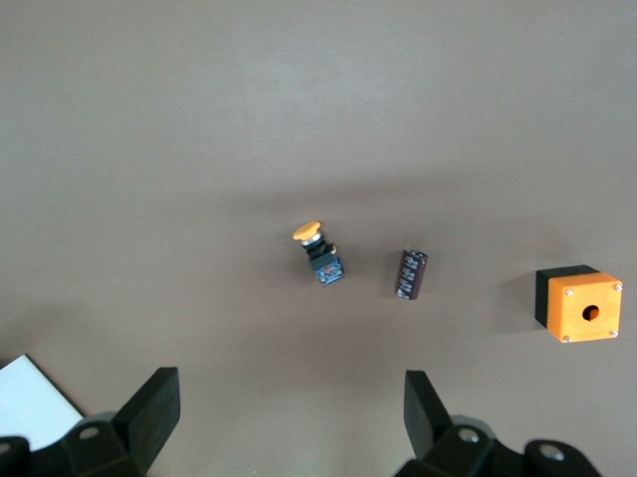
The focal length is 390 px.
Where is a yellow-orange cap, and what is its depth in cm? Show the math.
Position in the image: (306, 231)
Endpoints: (295, 240), (319, 222)
Size in the image = √((319 − 295)² + (240 − 222)²) = 30 px
Real size ≈ 3.6 cm
Distance = focal length × real size / size in the image = 390 × 3.6 / 30 = 46.8 cm
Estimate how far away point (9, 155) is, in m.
0.491
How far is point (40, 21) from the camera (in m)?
0.448
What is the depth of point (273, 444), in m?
0.608
